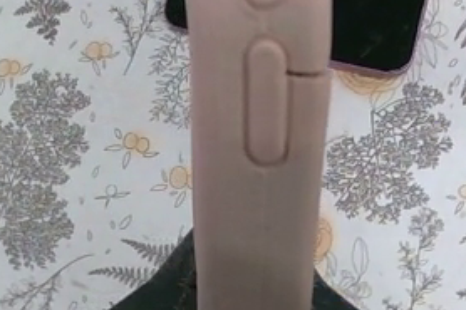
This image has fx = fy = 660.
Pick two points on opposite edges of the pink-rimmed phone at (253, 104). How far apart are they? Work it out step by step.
Real size ~ 1.2 cm
Edges: (191, 105), (327, 103)
Apparent size = sqrt((327 - 191)**2 + (105 - 103)**2) = 136 px
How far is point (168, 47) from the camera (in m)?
0.39
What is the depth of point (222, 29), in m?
0.05
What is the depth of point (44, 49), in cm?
40.3
